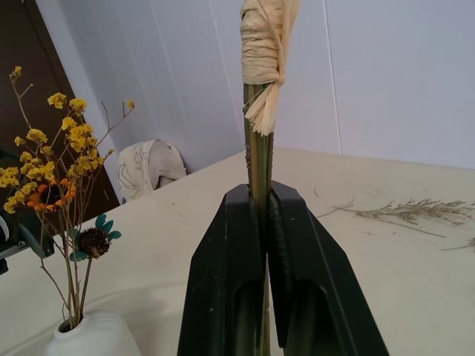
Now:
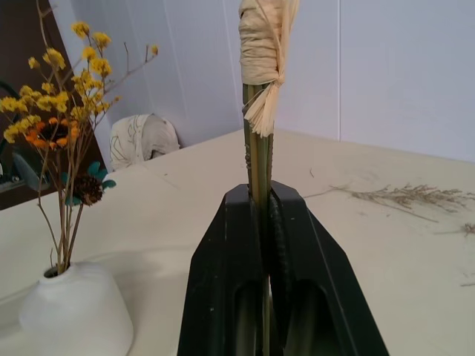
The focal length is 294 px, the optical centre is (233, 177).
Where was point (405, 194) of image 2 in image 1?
[409, 210]
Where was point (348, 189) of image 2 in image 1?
[352, 208]
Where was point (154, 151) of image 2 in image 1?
[160, 177]
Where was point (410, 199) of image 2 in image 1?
[415, 214]
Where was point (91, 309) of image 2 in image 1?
out of view
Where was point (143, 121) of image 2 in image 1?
[148, 147]
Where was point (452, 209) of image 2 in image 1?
[458, 221]
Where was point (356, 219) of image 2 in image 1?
[362, 240]
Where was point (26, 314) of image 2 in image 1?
out of view
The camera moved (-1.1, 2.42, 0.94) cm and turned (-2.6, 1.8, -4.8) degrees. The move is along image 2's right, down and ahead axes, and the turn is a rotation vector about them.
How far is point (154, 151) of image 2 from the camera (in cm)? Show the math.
In image 1: (160, 177)
Lens distortion: small
Without the rotation = (160, 177) rotated by (2.6, -1.8, 4.8) degrees = (151, 157)
Shift in y = 157 - 151 = 6 px, too small to triangulate
Depth ~ 124.0 cm
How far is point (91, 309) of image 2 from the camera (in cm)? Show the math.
In image 1: out of view, so can't triangulate
Depth ~ 23.1 cm
